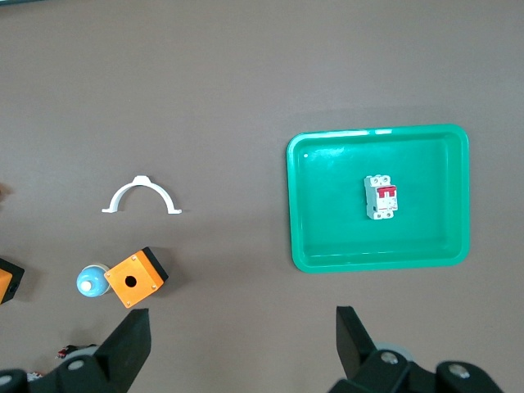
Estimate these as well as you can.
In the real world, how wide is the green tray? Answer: In reality, the green tray is 33.8 cm wide.
